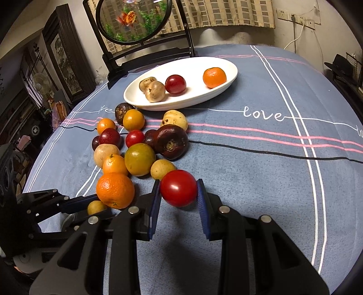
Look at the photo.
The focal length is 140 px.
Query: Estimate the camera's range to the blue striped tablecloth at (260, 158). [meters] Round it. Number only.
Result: 0.14
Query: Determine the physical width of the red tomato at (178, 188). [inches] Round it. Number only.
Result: 1
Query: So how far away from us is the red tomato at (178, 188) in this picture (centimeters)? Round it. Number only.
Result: 10
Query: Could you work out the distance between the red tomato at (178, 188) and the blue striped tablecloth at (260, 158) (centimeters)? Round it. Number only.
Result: 10
